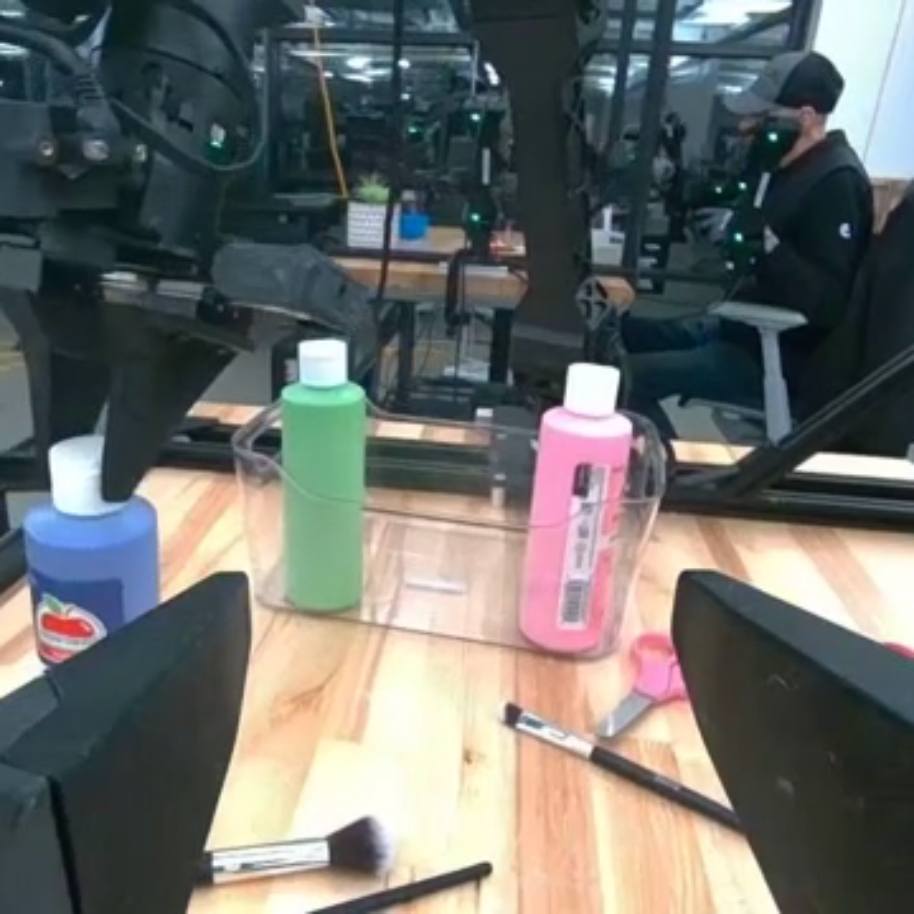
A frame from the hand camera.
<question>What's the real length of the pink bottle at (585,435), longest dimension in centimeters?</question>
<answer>16.6 centimetres</answer>
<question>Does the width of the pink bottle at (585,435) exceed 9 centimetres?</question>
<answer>no</answer>
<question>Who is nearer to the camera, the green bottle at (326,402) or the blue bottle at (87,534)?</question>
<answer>the blue bottle</answer>
